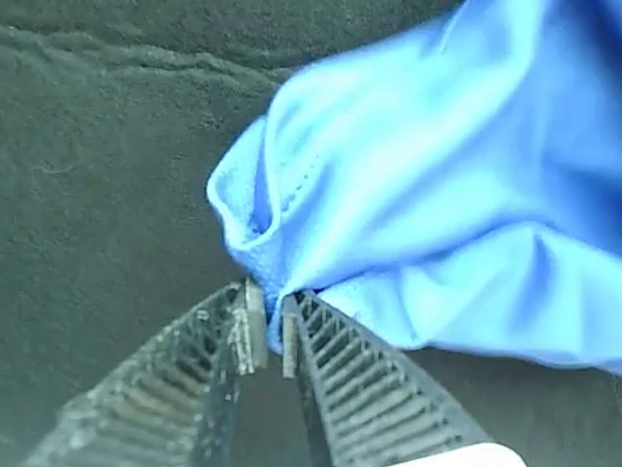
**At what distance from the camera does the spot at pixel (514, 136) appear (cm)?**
Roughly 17.9cm.

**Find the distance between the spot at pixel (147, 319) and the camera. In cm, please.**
Roughly 25.1cm.

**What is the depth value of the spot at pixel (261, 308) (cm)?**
Roughly 13.7cm.

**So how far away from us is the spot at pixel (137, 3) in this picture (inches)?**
Roughly 8.9in.

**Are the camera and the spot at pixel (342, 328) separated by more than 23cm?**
No.

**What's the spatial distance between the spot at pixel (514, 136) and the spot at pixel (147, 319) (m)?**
Roughly 0.162m.

